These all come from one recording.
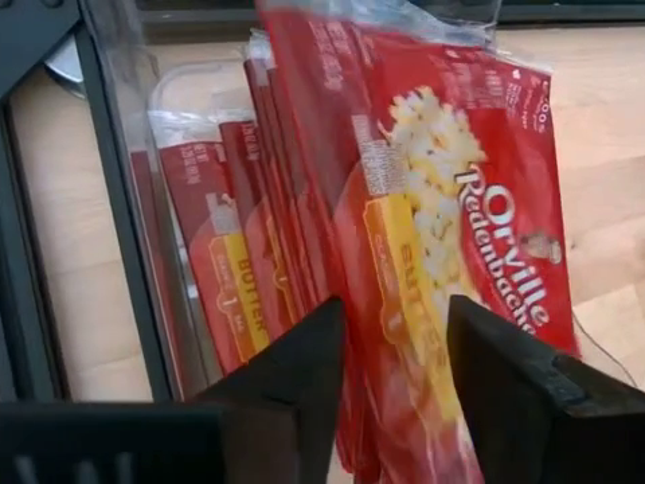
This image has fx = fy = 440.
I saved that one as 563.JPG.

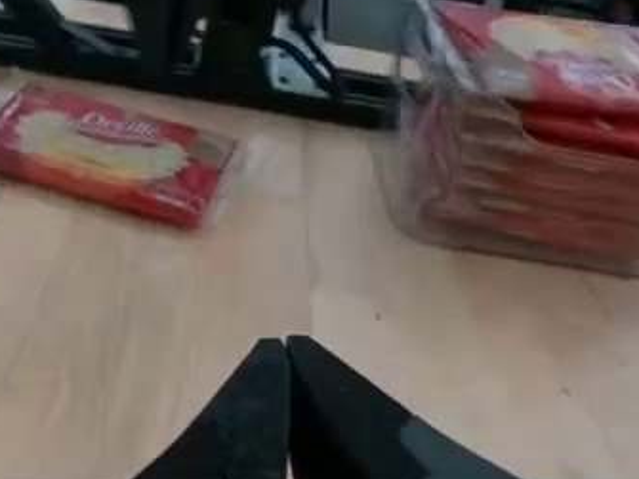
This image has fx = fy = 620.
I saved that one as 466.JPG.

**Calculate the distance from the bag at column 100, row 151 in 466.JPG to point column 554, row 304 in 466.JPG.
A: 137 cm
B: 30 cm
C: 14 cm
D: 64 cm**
B

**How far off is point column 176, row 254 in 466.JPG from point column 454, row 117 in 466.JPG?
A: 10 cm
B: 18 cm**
B

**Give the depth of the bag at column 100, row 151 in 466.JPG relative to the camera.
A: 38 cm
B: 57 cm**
A

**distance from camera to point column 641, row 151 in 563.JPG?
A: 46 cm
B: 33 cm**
B

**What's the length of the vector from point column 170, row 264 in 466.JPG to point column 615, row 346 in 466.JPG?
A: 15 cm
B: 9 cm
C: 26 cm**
C

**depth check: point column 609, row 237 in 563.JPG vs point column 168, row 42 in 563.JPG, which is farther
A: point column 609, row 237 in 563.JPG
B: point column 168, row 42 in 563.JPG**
A

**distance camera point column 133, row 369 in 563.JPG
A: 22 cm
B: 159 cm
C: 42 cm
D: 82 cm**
A

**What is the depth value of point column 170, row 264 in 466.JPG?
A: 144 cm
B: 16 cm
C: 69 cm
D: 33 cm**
D

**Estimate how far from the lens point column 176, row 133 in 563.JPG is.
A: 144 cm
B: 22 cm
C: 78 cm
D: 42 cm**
B

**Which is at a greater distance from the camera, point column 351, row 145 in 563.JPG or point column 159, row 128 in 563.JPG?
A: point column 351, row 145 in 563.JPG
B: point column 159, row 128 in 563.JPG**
B

